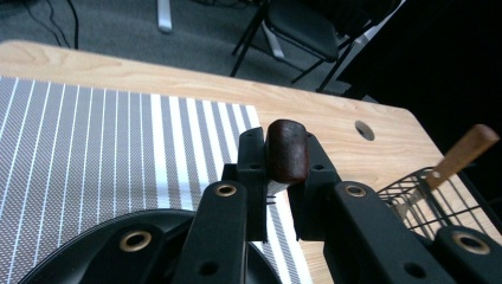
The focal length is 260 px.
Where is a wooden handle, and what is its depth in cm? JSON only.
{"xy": [482, 137], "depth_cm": 19.3}
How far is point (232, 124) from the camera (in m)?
0.35
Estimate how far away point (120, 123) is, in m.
0.28
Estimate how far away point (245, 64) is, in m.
1.51
